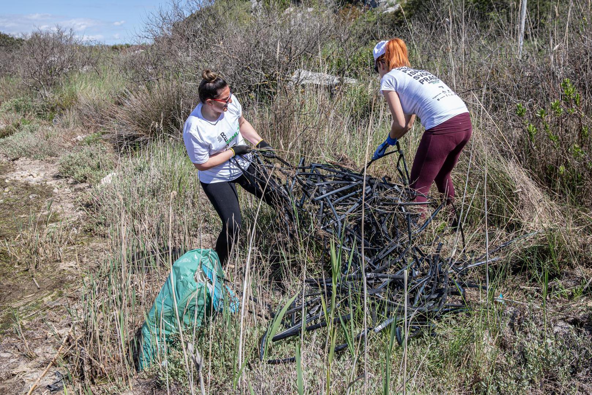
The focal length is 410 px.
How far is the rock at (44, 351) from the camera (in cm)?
252.3
